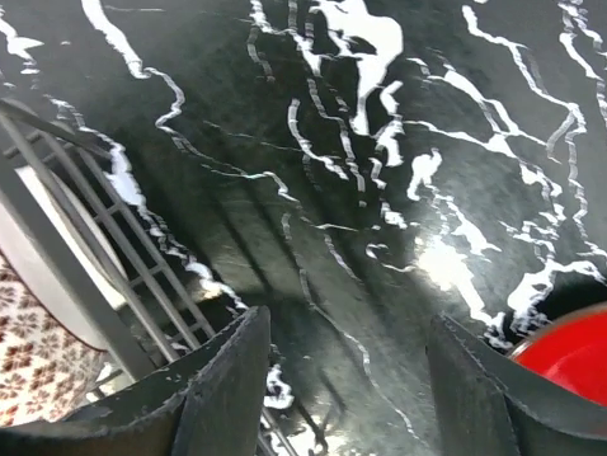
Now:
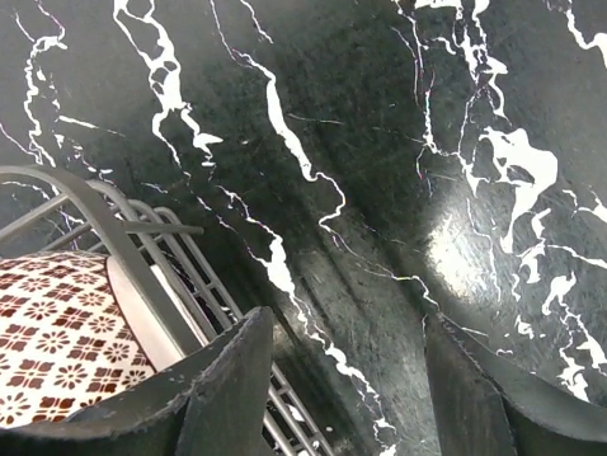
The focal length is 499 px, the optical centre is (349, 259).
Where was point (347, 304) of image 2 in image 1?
[201, 212]
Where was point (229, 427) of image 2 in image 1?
on the gripper
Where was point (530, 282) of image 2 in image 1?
[390, 165]
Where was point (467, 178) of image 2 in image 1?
[305, 56]
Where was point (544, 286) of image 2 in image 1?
[406, 168]
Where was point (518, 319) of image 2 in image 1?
[385, 208]
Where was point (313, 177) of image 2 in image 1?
[142, 73]
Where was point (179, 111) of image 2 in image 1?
out of view
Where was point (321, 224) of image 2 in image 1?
[160, 125]
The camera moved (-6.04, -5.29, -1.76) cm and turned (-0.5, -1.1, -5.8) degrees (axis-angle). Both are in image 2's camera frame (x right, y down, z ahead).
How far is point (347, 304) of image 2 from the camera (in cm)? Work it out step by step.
Same point in image 1: (201, 212)
Lens distortion: small
With the camera's turn undone = (201, 212) rotated by (0.5, 1.1, 5.8) degrees = (217, 194)
Parallax in x = 217 - 347 = -130 px
Pixels from centre = 217 - 349 = -132 px
Depth = (focal length × move right - pixels from centre × move ahead) / parallax = (499 × (-6.04) - (-132) × (-1.76)) / (-130) = (-3013.96 - 232.32) / (-130) = -3246.28 / (-130) = 25.0 cm
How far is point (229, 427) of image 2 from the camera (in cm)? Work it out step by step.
Same point in image 1: it moves with the camera, so can't triangulate
Depth by eye ≈ 10.3 cm
